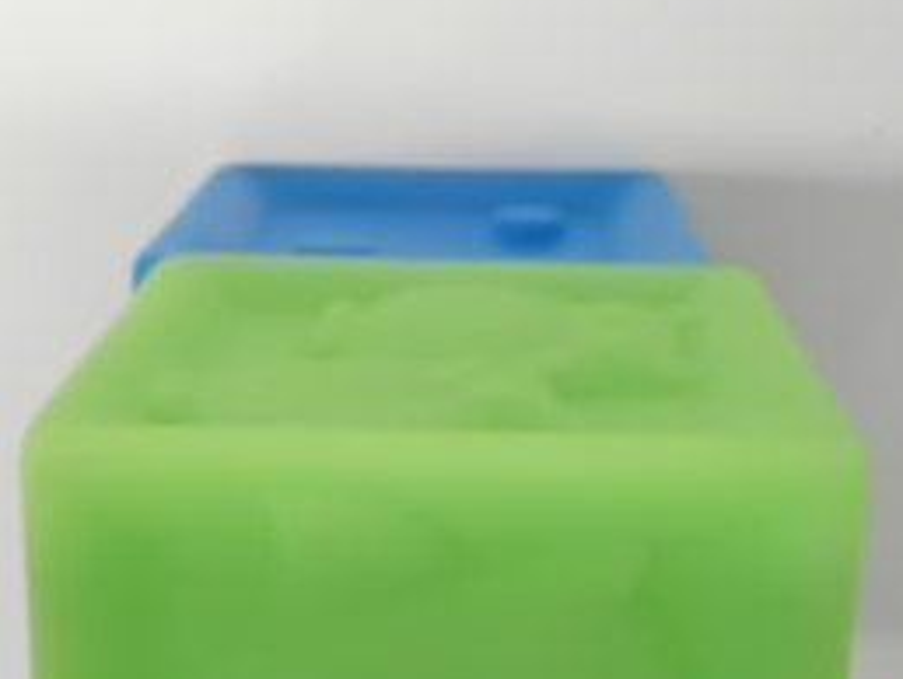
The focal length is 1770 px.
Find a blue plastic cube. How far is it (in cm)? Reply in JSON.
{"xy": [253, 208], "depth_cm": 19.0}
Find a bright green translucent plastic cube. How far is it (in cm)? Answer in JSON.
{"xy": [449, 568], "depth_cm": 11.1}
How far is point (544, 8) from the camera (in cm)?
20.8
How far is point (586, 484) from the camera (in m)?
0.110
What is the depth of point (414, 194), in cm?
20.1
